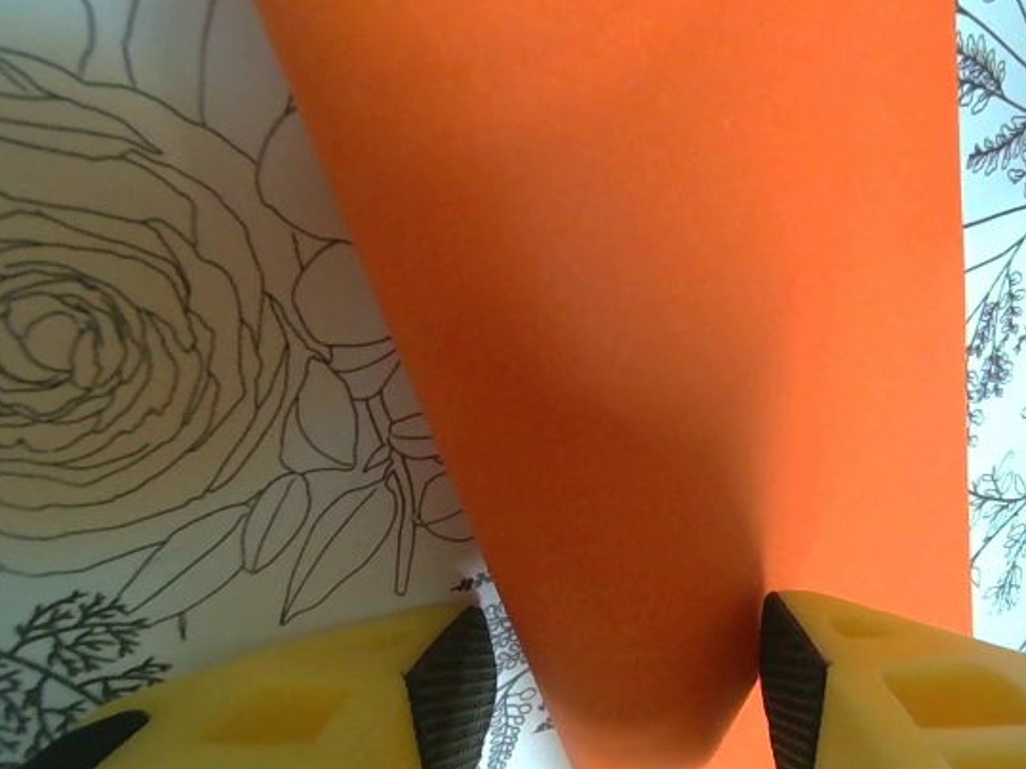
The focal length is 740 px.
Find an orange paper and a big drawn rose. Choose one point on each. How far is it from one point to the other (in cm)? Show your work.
Orange paper: at (636, 138), depth ~ 7.8 cm
Big drawn rose: at (149, 343), depth ~ 6.5 cm
Difference across the image ~ 4.9 cm
Depth difference = 7.8 - 6.5 = 1.3 cm
Straight-line distance = sqrt(difference across the image**2 + depth difference**2) = sqrt(4.9**2 + 1.3**2) = 5.1 cm
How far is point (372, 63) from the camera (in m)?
0.064
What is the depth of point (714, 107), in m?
0.082
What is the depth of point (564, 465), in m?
0.085
